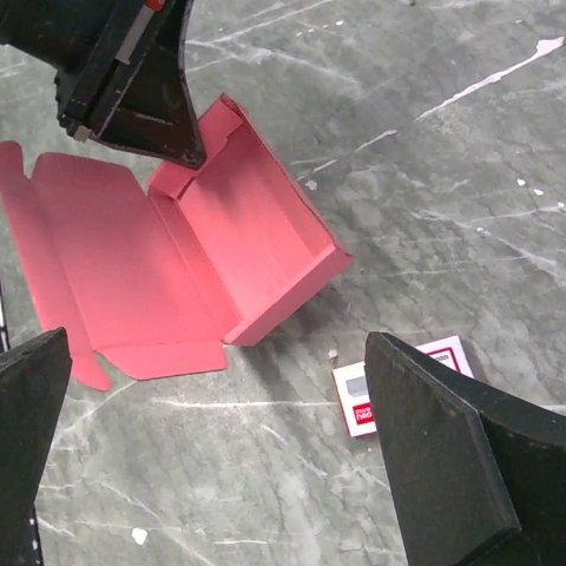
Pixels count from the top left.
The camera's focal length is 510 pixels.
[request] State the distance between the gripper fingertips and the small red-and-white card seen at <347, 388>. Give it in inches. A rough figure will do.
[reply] 6
